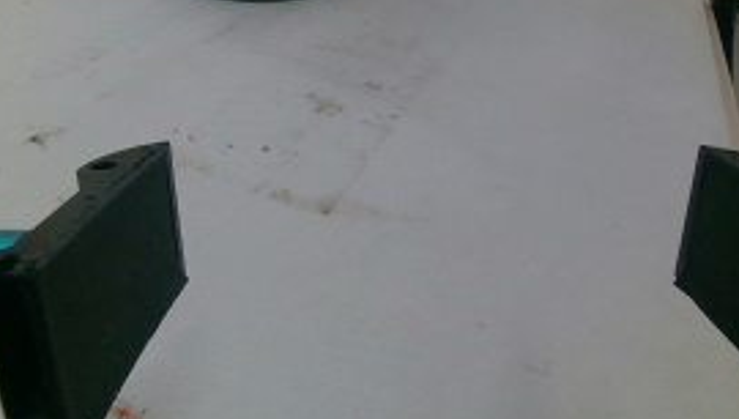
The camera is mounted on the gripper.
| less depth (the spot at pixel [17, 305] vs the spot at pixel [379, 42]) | The spot at pixel [17, 305]. |
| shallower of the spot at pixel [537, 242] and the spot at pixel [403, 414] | The spot at pixel [403, 414]. |
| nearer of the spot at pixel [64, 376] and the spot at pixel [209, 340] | The spot at pixel [64, 376]. |
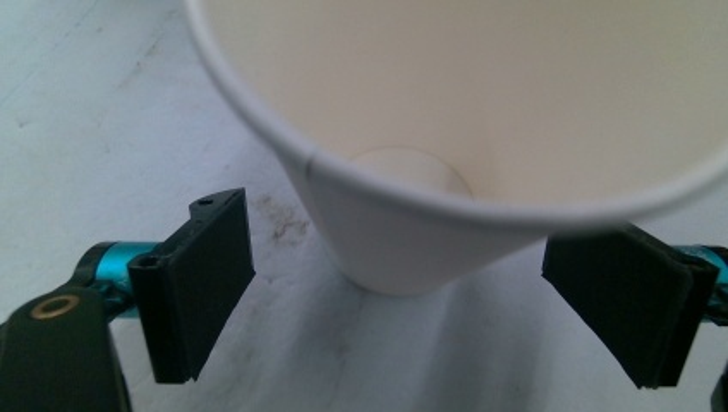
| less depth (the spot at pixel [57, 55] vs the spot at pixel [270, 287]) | The spot at pixel [270, 287]. |
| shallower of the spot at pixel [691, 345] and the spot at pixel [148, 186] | The spot at pixel [691, 345]. |
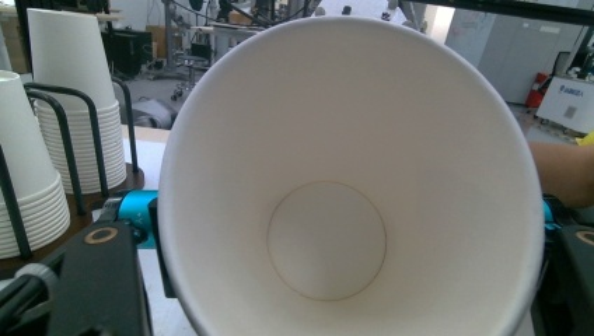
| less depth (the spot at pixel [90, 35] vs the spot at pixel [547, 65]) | The spot at pixel [90, 35]. |
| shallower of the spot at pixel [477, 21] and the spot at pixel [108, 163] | The spot at pixel [108, 163]. |
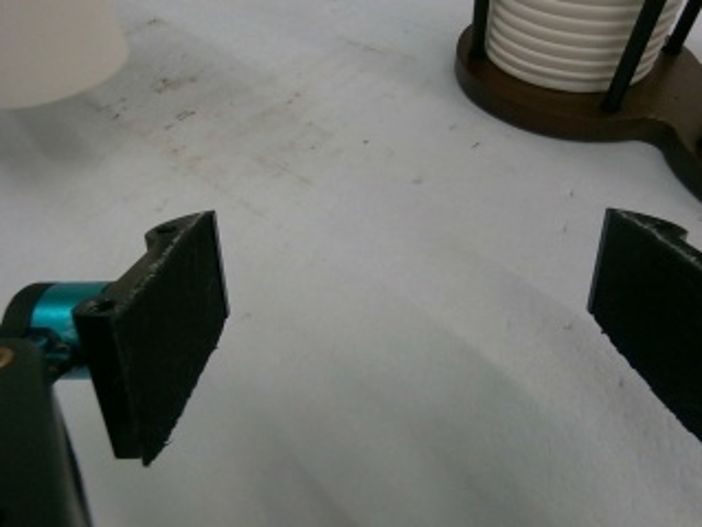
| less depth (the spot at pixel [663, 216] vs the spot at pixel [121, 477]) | The spot at pixel [121, 477]. |
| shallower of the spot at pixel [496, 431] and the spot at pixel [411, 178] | The spot at pixel [496, 431]. |
